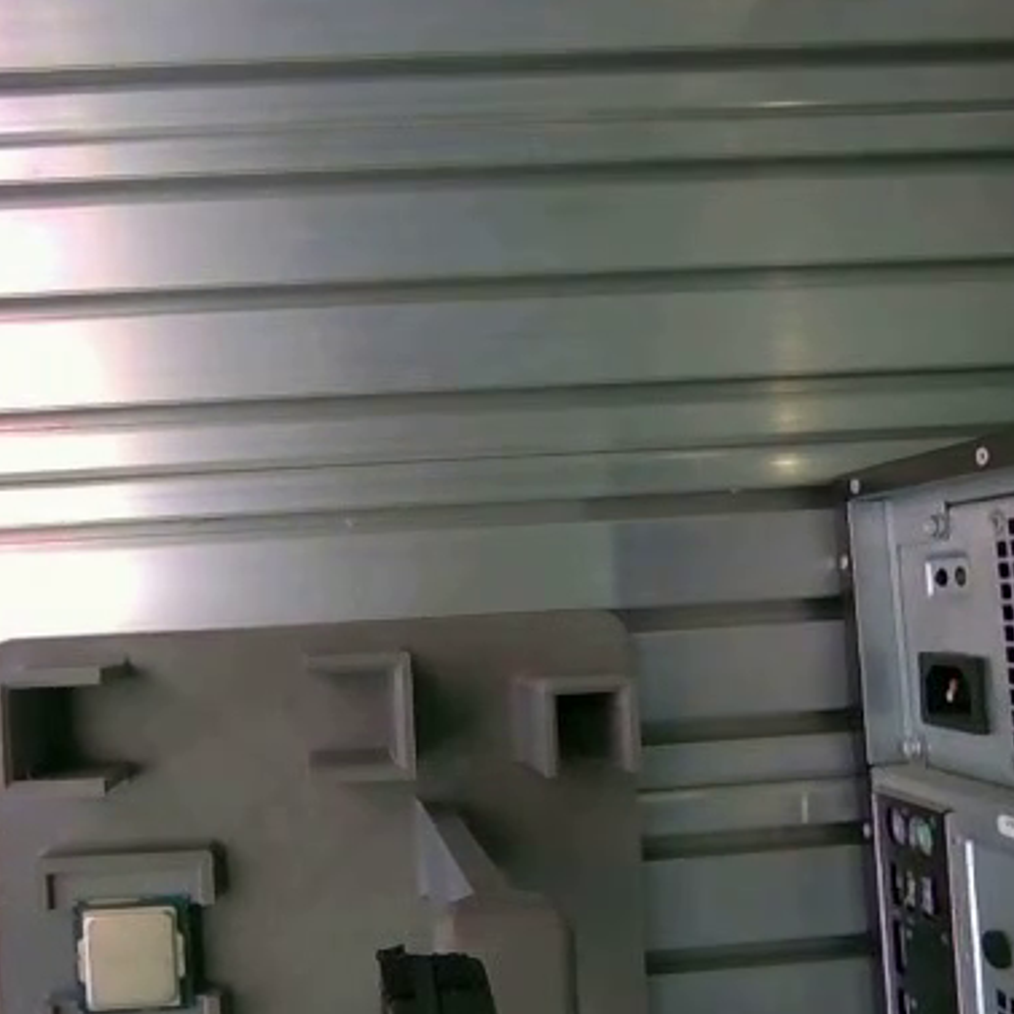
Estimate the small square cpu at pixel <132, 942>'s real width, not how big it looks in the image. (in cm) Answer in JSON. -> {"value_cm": 3.6}
